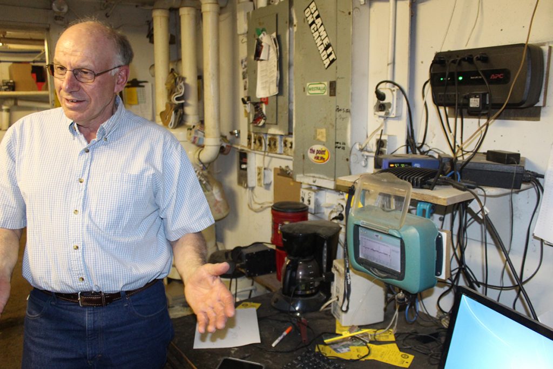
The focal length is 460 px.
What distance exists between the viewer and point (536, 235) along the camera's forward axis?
5.01 feet

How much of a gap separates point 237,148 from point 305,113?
1025 millimetres

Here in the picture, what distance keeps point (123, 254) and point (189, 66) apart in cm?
221

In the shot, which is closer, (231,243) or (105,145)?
(105,145)

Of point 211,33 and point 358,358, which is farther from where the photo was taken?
point 211,33

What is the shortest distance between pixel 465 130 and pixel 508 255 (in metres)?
0.48

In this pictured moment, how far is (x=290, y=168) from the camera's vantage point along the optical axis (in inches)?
110

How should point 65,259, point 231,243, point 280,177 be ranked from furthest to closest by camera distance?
point 231,243, point 280,177, point 65,259

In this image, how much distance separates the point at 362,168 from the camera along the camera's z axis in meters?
2.21

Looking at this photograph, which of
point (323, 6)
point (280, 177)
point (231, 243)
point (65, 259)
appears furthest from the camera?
point (231, 243)

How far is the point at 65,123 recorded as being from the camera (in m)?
1.44

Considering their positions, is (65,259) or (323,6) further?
(323,6)

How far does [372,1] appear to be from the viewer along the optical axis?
2.04m

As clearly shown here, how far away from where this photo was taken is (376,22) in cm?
204

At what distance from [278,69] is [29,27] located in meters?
2.16

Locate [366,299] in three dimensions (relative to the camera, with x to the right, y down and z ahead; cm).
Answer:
(35, 44, 177)

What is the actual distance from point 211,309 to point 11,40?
15.6 ft

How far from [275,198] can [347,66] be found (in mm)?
1110

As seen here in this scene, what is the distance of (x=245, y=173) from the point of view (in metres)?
3.31

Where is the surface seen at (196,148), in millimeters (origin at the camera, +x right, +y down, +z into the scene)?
(-561, -255, 3262)

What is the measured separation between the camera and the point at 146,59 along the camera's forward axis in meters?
3.90

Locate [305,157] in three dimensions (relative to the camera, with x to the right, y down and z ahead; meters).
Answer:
(0.16, -0.14, 2.48)

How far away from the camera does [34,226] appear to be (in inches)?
54.5
